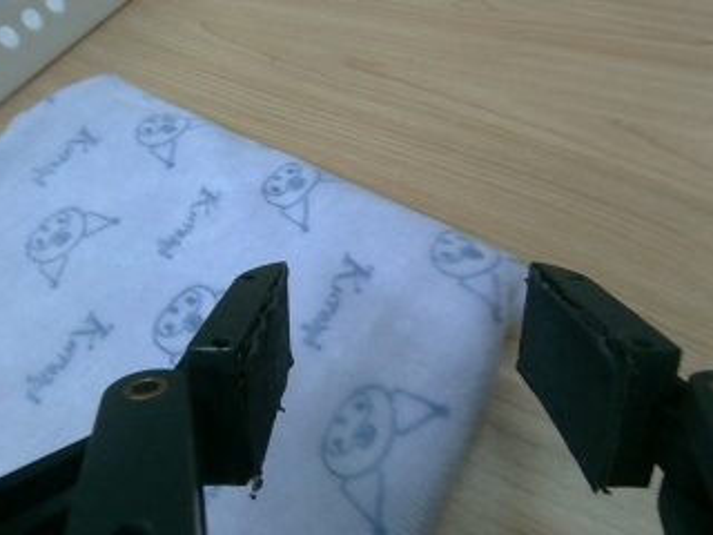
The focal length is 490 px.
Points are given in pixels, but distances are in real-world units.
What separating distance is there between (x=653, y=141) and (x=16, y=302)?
217 mm

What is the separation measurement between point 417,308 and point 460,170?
7.8 centimetres

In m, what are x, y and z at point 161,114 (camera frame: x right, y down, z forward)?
(-0.072, -0.056, 0.179)

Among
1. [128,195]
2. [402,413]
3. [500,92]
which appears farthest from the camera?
[500,92]

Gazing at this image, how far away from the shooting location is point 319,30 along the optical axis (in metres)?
0.237

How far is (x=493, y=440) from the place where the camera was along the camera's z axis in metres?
0.128

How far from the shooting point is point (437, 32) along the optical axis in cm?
22.2

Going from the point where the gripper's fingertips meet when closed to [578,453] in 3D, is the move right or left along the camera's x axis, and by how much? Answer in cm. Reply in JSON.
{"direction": "right", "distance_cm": 2.6}

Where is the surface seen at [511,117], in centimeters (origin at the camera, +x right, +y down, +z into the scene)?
(6.1, -5.9, 18.8)

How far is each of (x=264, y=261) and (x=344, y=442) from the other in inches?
2.20

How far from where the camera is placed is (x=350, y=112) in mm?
203

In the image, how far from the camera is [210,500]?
0.102 m

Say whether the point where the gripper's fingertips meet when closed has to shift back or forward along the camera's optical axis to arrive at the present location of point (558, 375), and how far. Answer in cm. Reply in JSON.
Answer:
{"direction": "back", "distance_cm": 2.7}

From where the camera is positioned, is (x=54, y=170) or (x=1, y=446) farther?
(x=54, y=170)

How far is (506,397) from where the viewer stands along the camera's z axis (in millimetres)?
133

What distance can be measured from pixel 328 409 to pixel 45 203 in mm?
121

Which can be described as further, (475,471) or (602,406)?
(475,471)

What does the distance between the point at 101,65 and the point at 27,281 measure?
15.3 cm

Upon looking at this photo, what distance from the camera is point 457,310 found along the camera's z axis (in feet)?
0.378

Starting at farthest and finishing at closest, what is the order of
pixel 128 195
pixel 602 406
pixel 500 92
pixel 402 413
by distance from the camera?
pixel 500 92 > pixel 128 195 > pixel 402 413 > pixel 602 406

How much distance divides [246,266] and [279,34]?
0.154m

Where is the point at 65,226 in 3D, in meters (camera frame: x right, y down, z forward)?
(-0.093, -0.013, 0.156)

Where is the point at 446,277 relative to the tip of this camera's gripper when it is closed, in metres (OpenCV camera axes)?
(0.012, -0.004, 0.008)

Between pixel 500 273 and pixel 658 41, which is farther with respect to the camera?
pixel 658 41

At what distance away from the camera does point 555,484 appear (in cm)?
12.0

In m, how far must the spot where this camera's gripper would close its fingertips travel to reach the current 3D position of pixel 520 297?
0.033

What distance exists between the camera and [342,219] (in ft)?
0.456
